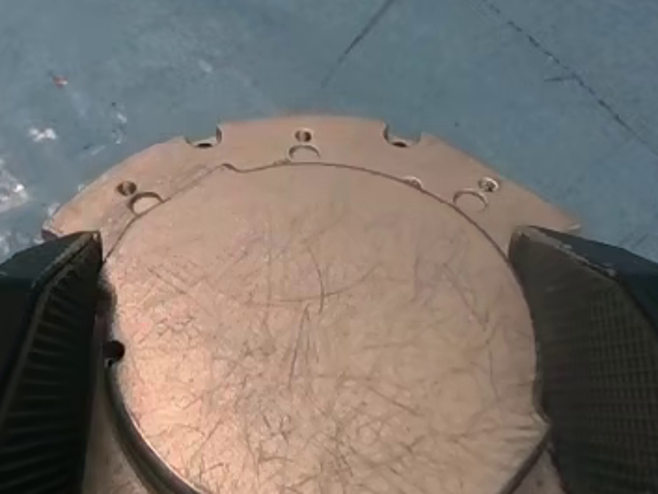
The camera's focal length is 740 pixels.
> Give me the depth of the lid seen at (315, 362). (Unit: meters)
around 0.096 metres
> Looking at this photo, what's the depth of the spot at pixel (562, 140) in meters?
around 0.181 metres
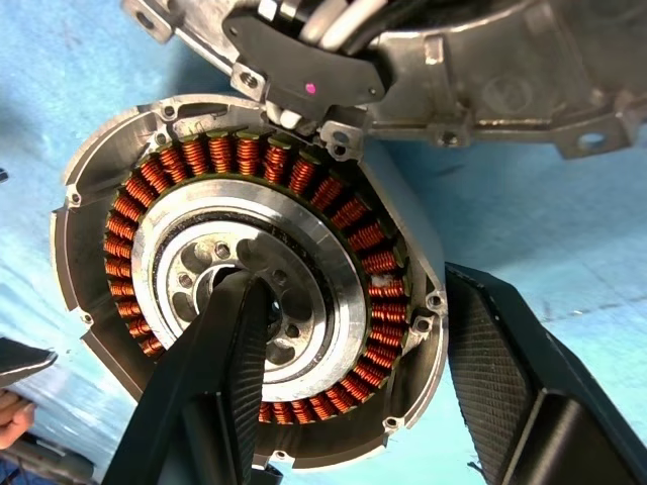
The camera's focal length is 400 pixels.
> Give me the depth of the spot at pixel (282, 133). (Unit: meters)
around 0.084 metres
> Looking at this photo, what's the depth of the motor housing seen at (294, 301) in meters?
around 0.094 metres
